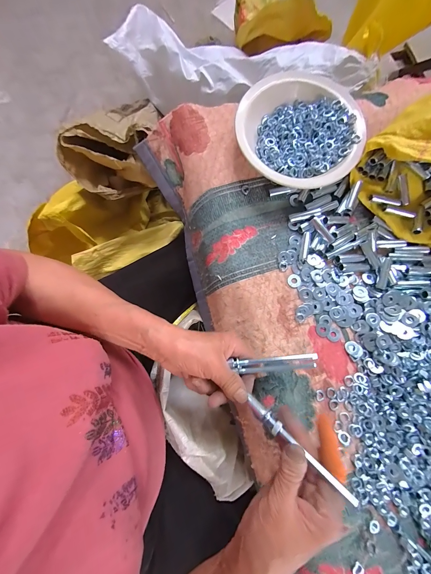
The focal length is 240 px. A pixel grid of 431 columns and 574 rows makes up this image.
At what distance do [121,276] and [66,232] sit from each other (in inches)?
15.27

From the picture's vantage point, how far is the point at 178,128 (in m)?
0.38

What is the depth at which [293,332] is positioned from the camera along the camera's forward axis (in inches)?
12.81

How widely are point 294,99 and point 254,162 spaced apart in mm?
123

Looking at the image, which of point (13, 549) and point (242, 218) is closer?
point (13, 549)

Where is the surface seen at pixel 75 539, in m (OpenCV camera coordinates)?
(-0.104, 0.188, 0.178)

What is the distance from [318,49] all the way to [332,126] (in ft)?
1.50

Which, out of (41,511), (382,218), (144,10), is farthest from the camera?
(144,10)

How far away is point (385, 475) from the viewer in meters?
0.28

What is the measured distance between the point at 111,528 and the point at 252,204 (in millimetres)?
385

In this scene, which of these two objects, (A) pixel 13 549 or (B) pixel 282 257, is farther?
(B) pixel 282 257

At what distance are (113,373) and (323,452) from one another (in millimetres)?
254

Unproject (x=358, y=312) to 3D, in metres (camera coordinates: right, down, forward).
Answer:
(0.196, 0.036, 0.328)

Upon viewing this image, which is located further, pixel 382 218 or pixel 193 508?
pixel 193 508

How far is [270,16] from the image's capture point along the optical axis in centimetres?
73.1

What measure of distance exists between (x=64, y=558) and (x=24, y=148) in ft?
3.83

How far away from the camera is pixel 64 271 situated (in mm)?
289

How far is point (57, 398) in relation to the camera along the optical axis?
0.20m

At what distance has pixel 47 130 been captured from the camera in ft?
2.94

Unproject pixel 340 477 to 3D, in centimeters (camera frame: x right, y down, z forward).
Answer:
(11.5, 17.5, 21.9)

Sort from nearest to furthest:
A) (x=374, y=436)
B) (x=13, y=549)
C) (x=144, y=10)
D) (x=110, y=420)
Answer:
(x=13, y=549) < (x=110, y=420) < (x=374, y=436) < (x=144, y=10)

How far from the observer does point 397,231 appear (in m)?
0.34

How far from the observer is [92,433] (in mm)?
217
